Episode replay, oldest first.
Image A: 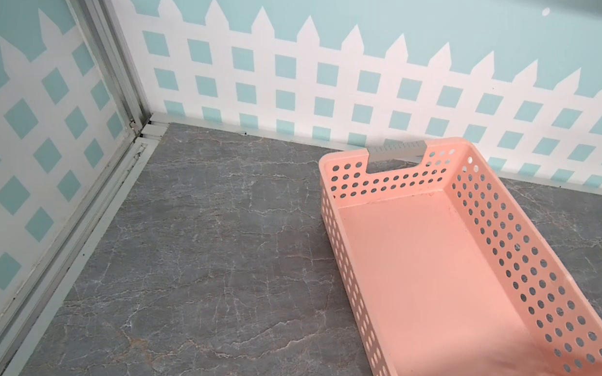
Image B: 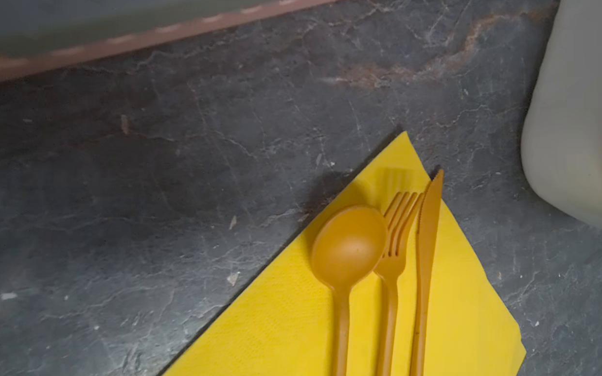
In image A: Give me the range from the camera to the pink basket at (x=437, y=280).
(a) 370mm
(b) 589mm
a
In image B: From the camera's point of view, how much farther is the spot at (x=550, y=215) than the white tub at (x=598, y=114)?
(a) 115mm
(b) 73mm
b
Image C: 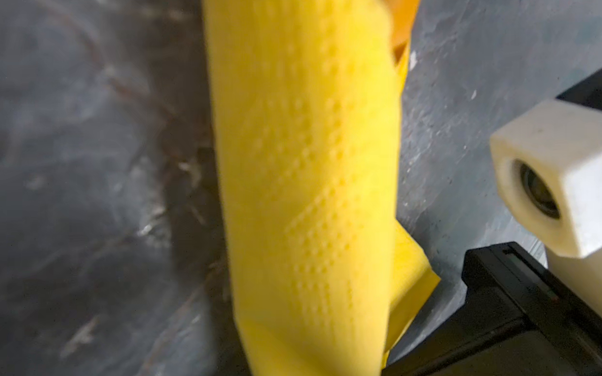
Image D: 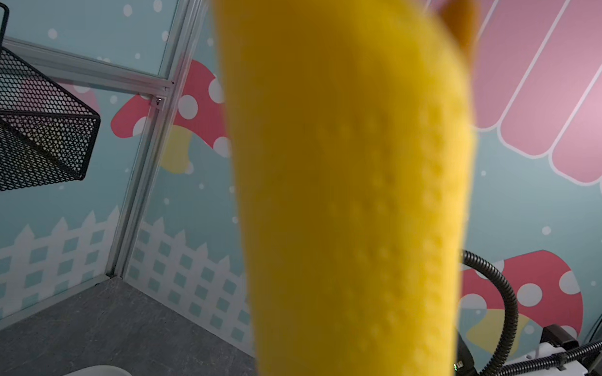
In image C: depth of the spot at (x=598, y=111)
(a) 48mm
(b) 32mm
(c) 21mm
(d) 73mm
d
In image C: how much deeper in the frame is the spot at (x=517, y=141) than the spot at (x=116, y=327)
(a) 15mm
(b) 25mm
b
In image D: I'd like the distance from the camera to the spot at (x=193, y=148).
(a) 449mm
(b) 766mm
b
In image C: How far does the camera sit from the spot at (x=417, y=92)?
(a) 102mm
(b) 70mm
a
